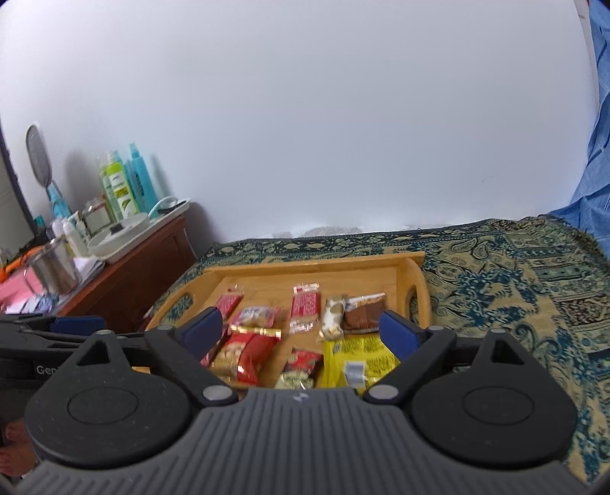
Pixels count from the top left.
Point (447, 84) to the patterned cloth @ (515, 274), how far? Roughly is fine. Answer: Approx. 0.36 m
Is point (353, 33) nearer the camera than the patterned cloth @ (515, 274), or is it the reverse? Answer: The patterned cloth @ (515, 274)
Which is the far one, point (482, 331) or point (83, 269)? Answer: Point (83, 269)
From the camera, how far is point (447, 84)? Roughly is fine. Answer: Approx. 0.42 m
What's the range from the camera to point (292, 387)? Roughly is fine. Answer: Approx. 0.25 m
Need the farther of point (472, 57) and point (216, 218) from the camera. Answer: Point (216, 218)
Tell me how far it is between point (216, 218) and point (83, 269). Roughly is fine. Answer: Approx. 0.37 m
